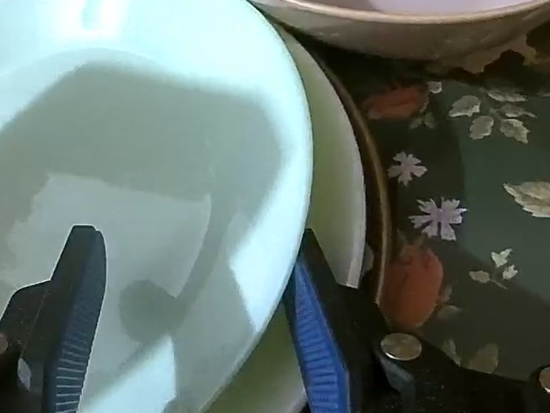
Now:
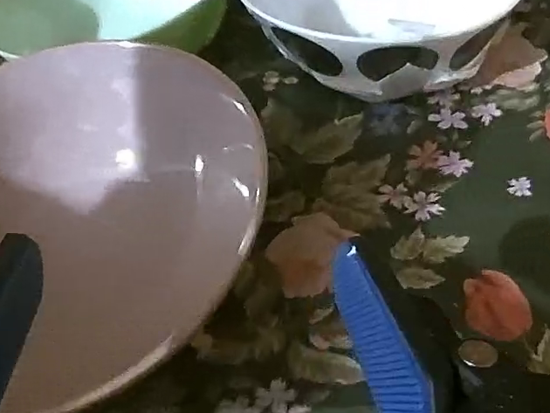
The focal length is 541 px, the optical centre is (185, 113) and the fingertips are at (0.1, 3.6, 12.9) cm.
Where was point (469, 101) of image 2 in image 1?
out of view
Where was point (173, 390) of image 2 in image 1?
[511, 86]
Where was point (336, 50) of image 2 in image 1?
out of view
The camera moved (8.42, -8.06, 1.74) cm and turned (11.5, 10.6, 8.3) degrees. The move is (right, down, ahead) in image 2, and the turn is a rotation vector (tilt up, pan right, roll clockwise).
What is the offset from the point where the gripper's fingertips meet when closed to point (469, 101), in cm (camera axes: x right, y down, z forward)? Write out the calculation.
Match in image 1: out of view, so can't triangulate
Estimated depth: about 21.5 cm
Right of the camera: about 12.5 cm
Down from the camera: about -0.5 cm
Offset = (right, down, depth) - fingertips = (12.5, -0.5, 21.5) - (0.1, 3.6, 12.9) = (12.4, -4.1, 8.6) cm
Would the fingertips close on that exact spot? no
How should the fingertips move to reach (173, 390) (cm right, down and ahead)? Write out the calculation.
Match in image 1: (511, 86)
Lens distortion: too large to triangulate
Estimated depth: about 16.0 cm
Right of the camera: about -0.4 cm
Down from the camera: about 9.0 cm
Offset = (right, down, depth) - fingertips = (-0.4, 9.0, 16.0) - (0.1, 3.6, 12.9) = (-0.5, 5.4, 3.1) cm
Would the fingertips close on that exact spot? no
